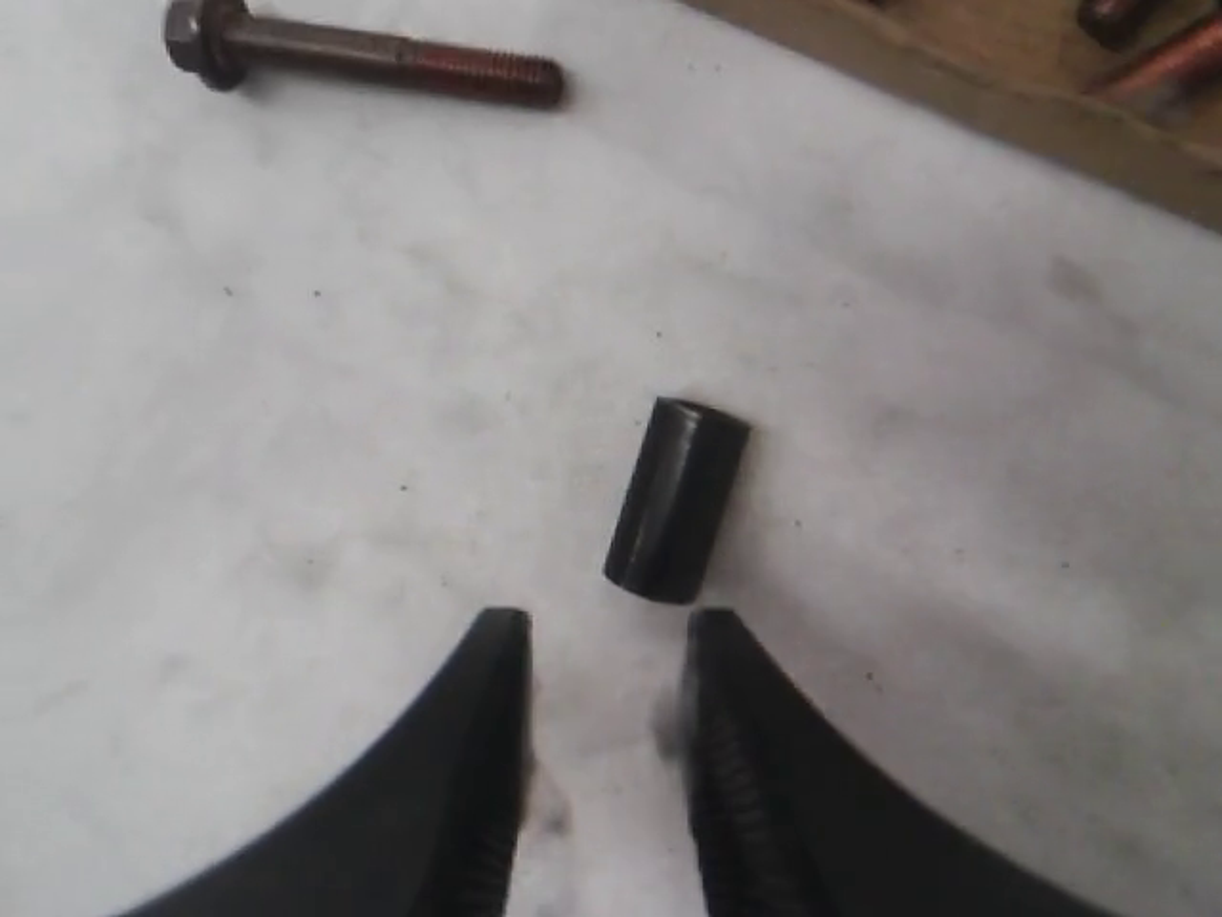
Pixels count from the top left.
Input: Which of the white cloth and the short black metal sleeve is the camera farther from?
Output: The white cloth.
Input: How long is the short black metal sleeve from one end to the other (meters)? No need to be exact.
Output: ~0.04 m.
